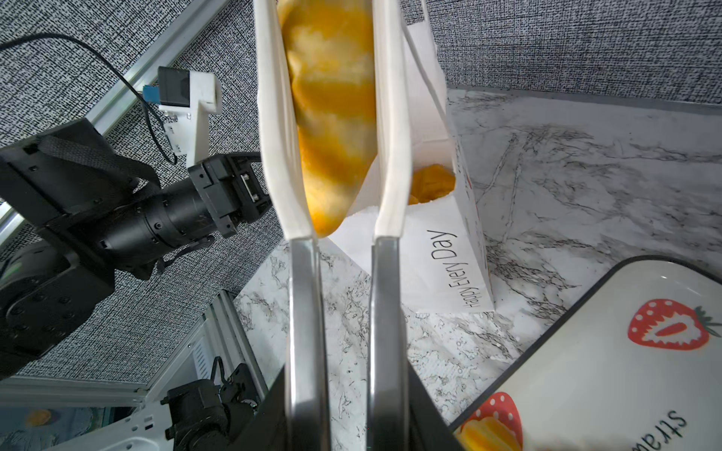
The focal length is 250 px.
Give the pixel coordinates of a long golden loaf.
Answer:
(332, 117)

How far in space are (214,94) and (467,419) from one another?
1.392ft

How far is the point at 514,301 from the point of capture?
338 millimetres

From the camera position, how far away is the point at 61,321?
203 millimetres

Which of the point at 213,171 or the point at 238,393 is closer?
the point at 213,171

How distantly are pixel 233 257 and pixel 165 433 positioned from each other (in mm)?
381

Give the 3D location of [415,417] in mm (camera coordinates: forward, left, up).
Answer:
(62, -16, -47)

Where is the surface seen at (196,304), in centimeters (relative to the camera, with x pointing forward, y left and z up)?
(64.6, 39.2, -21.2)

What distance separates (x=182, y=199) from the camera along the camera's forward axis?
0.746ft

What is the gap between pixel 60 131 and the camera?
183mm

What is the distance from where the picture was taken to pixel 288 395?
65mm

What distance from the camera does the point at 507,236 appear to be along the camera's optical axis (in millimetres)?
382

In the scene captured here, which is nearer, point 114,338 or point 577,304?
point 577,304

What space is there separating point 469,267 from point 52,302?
1.128 feet

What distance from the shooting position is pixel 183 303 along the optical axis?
62.5 cm

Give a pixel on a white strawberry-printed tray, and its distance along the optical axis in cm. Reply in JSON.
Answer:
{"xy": [586, 371], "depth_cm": 27.2}

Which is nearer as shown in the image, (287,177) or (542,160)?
(287,177)

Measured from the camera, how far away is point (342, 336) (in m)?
0.438

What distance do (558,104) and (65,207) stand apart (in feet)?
2.173
